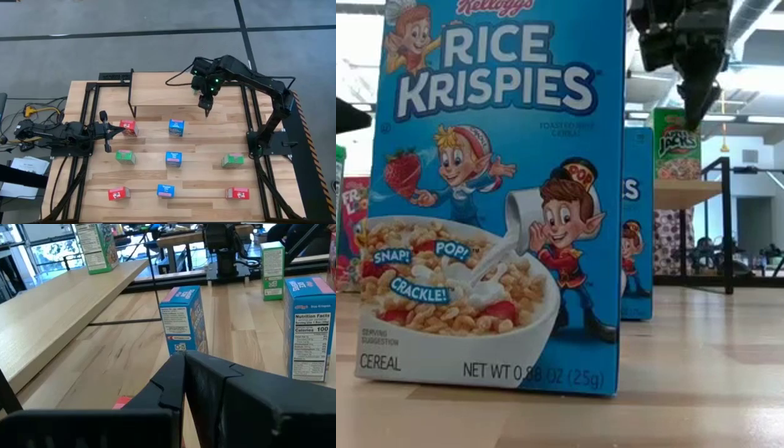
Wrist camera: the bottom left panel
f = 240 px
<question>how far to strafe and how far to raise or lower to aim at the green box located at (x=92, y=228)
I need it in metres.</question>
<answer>left by 0.132, then up by 0.066</answer>
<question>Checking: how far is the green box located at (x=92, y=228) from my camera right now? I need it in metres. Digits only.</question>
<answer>0.419</answer>
